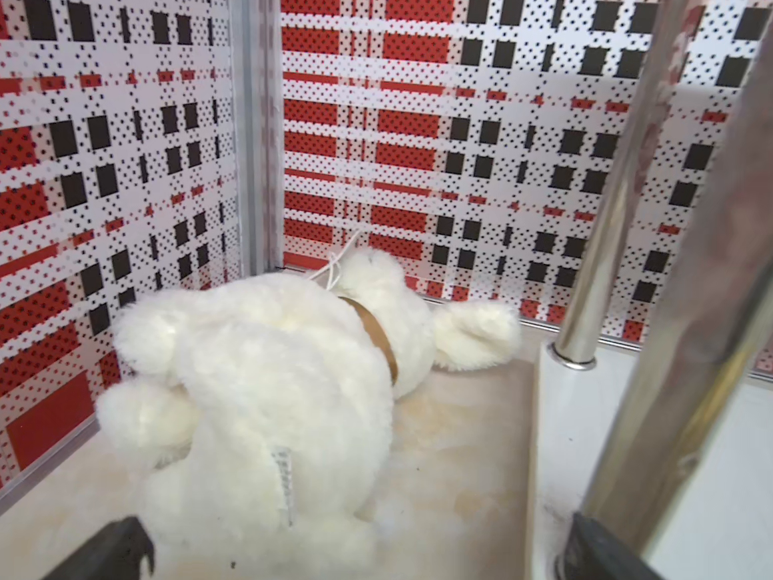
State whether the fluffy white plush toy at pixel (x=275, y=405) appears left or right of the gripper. Hmm, left.
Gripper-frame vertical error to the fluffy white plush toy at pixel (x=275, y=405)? You'd move 4.1 centimetres down.
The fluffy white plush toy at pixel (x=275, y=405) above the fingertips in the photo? Yes.
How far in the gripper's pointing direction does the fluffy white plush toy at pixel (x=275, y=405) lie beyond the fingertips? Close to 8.8 centimetres.
